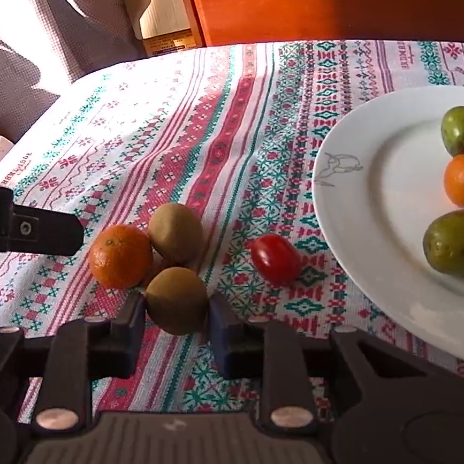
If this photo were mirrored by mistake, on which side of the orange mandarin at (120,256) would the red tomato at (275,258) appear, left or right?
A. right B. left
B.
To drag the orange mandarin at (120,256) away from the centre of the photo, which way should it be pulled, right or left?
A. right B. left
B.
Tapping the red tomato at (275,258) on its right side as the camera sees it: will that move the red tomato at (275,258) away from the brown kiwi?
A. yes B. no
B.
